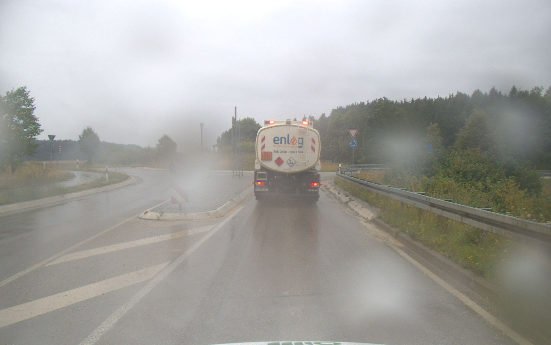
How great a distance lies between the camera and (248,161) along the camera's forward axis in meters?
16.9

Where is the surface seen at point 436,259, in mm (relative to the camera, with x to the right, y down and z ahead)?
(2594, 1414, 7670)

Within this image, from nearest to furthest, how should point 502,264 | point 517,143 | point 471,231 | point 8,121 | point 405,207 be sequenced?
point 502,264 < point 471,231 < point 405,207 < point 8,121 < point 517,143

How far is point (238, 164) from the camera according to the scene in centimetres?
1399

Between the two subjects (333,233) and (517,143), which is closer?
(333,233)

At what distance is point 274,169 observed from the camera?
16.9 m

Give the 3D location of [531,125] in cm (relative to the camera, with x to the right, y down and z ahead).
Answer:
(3787, -631, 6970)

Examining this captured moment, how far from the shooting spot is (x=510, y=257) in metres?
6.61

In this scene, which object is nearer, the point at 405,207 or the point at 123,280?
the point at 123,280

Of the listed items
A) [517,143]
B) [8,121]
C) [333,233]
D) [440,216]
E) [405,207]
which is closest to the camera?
[440,216]

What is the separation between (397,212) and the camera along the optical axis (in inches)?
518

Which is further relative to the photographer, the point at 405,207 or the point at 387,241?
the point at 405,207

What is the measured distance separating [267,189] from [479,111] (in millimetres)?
33569

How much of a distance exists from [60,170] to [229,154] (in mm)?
25041

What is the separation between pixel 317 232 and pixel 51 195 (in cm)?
1185

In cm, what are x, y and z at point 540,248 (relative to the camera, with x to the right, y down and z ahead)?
(317, 91, 564)

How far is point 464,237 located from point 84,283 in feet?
21.1

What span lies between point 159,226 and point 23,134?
2341 cm

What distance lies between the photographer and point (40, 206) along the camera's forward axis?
676 inches

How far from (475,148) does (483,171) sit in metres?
4.46

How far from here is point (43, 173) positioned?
89.9 feet

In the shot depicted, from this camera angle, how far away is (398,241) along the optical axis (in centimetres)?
982

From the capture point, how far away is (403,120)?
78.4 meters
